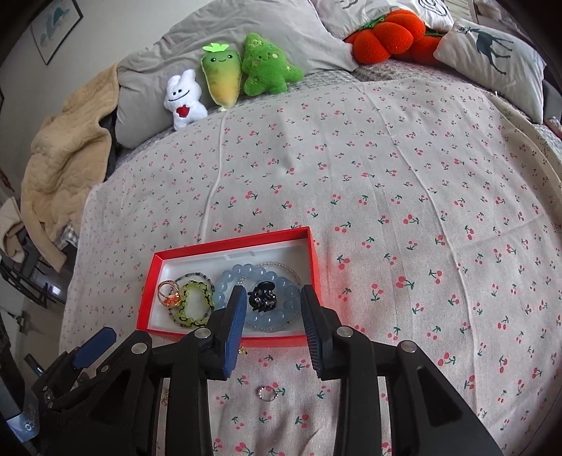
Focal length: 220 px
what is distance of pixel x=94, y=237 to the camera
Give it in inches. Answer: 18.1
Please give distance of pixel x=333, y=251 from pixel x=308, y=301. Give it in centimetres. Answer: 12.9
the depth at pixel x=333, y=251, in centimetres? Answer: 21.8
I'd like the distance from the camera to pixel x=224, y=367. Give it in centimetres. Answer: 6.5
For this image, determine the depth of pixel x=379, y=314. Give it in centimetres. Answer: 16.4
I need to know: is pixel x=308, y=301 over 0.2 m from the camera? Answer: No.
